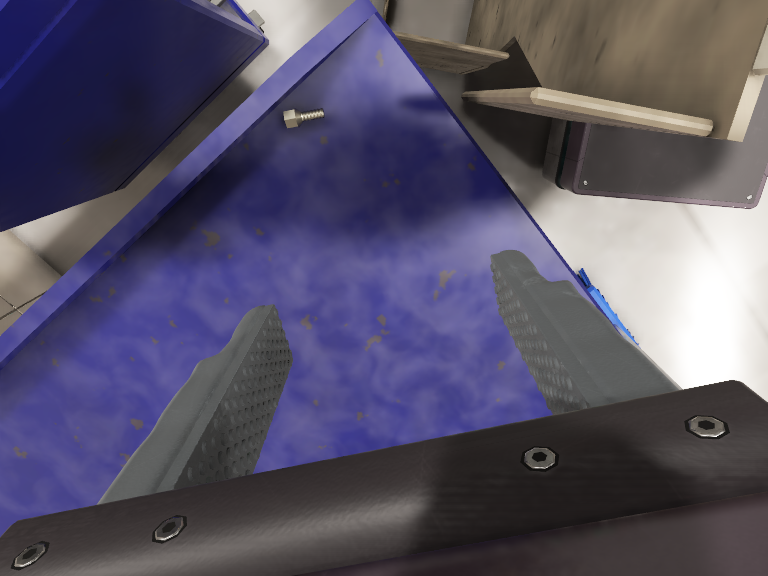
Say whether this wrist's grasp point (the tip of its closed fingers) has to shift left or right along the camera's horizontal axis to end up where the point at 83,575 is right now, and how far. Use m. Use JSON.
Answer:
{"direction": "left", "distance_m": 0.040}

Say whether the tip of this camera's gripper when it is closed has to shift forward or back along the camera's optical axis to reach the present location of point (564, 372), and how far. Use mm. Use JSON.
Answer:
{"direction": "back", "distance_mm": 81}

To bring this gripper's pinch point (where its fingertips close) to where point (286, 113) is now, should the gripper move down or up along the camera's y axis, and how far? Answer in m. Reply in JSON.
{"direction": "up", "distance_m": 0.142}

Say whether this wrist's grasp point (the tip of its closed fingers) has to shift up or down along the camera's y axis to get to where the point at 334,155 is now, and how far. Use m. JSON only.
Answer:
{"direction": "up", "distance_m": 0.115}

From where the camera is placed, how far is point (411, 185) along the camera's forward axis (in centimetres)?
42.5

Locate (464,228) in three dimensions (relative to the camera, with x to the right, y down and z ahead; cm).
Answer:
(6.9, -5.1, 43.8)

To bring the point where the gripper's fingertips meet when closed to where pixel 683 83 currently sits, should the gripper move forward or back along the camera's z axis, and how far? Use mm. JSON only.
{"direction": "forward", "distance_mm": 107}

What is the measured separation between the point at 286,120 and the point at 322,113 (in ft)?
0.09

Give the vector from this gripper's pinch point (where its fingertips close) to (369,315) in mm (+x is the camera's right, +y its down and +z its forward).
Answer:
(-15, 17, 280)

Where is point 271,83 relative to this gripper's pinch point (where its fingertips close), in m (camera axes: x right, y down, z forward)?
(-0.083, -0.156, 0.187)

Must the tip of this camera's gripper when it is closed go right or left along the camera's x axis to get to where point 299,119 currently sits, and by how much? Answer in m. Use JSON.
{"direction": "left", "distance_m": 0.066}

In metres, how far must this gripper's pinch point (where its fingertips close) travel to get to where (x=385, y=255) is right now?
0.26

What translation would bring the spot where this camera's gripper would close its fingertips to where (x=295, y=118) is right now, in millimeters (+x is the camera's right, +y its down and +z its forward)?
(-69, -137, 207)

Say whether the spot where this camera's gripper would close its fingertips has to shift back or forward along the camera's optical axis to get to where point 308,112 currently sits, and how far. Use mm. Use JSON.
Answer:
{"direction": "forward", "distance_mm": 209}

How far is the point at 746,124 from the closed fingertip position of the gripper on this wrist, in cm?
20.3

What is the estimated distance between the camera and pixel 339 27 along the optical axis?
1.228 feet

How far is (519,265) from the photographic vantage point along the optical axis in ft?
0.52

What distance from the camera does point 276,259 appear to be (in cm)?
44.7
